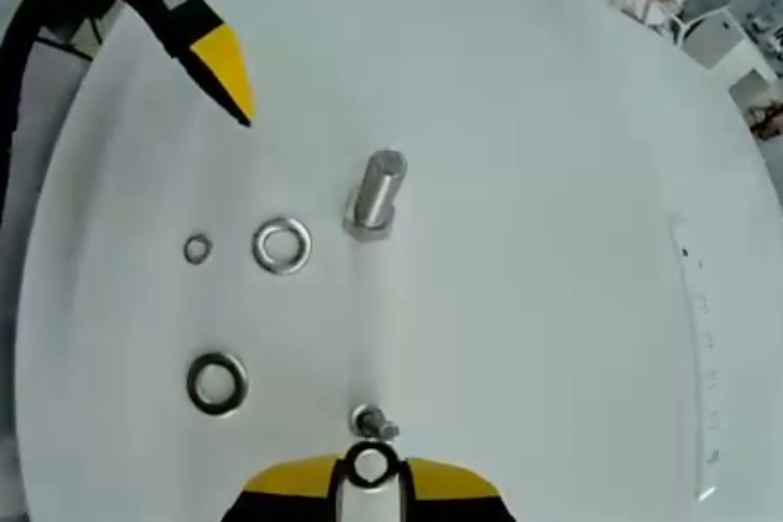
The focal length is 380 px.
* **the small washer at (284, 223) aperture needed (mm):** 34
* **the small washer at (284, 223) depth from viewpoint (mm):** 228
